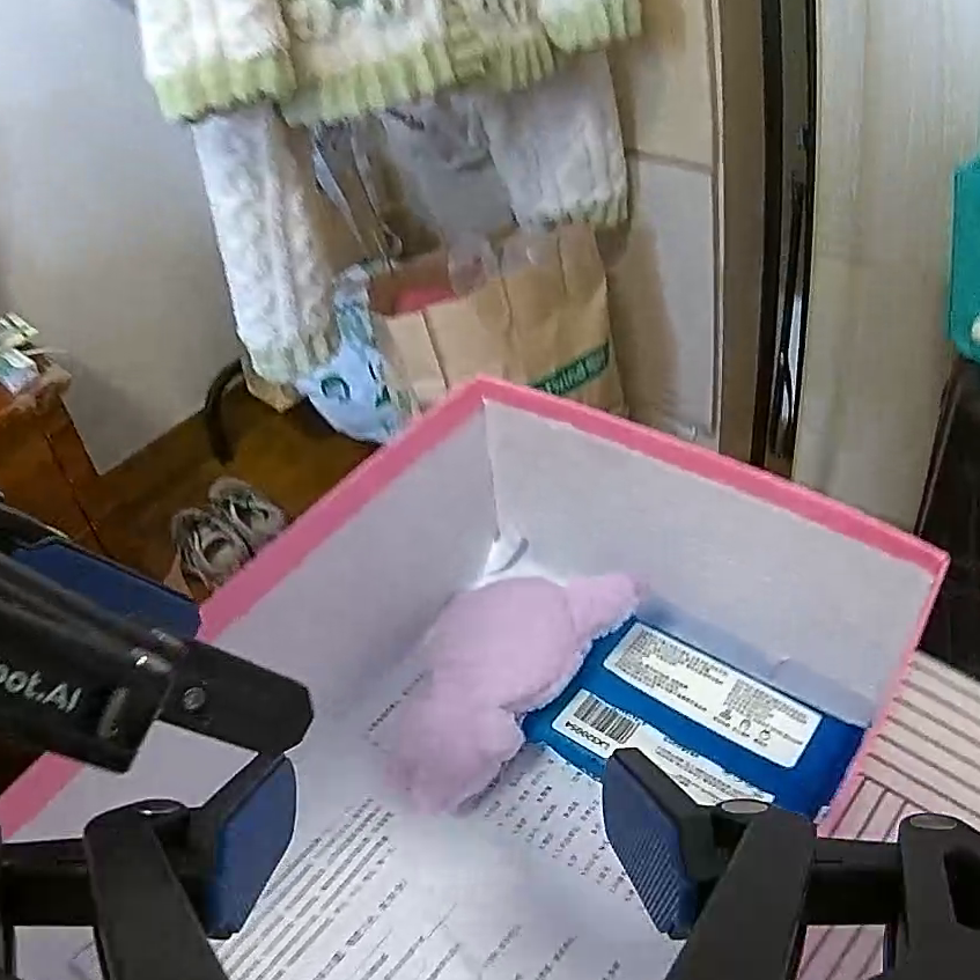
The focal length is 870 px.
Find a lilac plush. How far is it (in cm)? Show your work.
Pixel: (505, 643)
Edges: (394, 783), (560, 584)
Span in pixels = √((560 − 394)² + (783 − 584)²) = 259 px
Actual span ≈ 10.1 cm
Distance = focal length × actual span ÷ span in pixels = 870 × 10.1 ÷ 259 = 33.9 cm
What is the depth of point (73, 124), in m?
1.135
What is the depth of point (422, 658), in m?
0.394
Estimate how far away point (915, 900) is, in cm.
6.9
